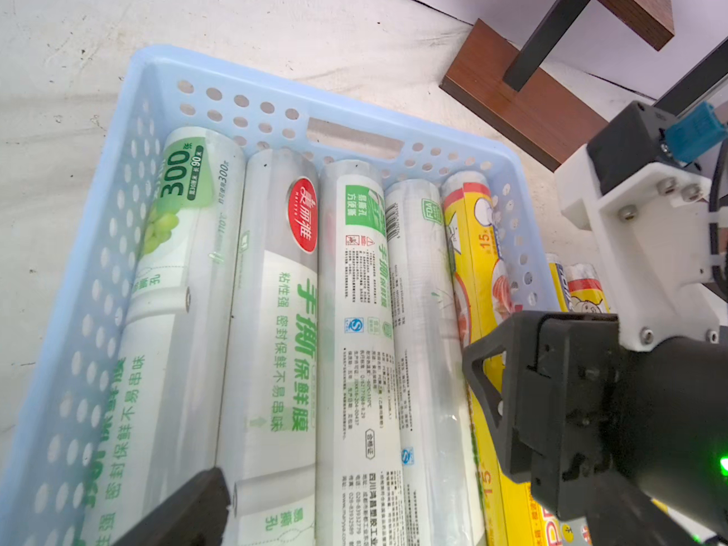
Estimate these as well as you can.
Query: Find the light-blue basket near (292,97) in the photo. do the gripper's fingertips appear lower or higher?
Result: lower
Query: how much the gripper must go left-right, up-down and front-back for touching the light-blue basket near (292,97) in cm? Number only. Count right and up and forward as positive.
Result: (-7.5, 7.8, 19.3)
